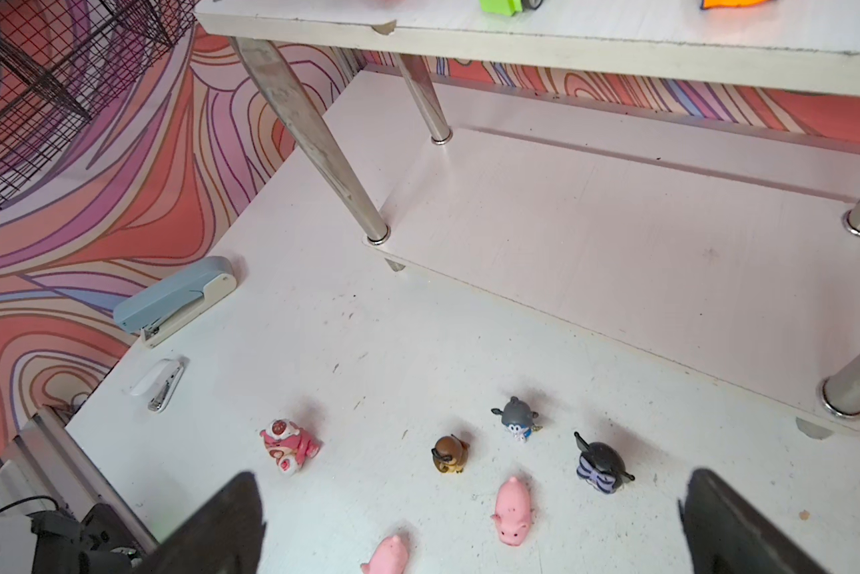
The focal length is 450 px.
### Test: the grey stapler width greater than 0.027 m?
yes

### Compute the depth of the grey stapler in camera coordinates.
0.616 m

